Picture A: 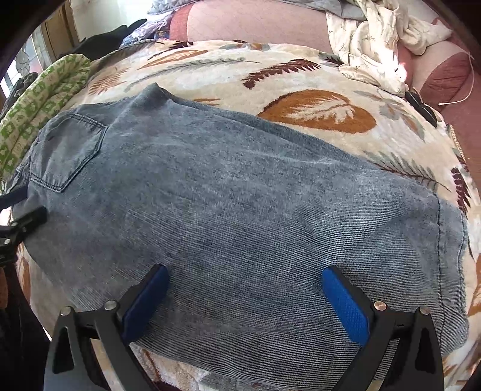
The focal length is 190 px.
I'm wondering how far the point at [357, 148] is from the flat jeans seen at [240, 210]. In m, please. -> 0.154 meters or so.
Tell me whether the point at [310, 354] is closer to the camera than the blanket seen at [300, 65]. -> yes
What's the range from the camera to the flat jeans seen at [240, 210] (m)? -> It's 0.120 meters away.
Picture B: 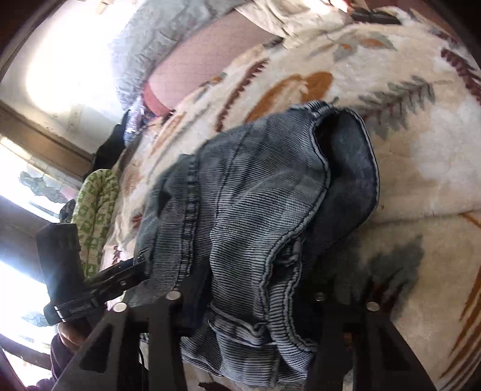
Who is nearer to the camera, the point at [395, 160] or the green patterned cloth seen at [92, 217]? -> Closer: the point at [395, 160]
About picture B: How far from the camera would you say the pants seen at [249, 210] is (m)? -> It's about 0.096 meters away.
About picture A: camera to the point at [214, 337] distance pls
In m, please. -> 0.084 meters.
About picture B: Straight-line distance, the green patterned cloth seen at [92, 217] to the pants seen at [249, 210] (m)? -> It's about 0.683 meters.
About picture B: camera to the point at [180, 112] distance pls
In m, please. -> The point at [180, 112] sits about 0.481 meters away.
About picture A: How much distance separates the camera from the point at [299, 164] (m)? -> The point at [299, 164] sits about 0.141 meters away.
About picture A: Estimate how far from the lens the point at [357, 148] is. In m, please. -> Close to 0.168 meters.
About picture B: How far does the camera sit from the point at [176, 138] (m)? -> About 0.396 meters.
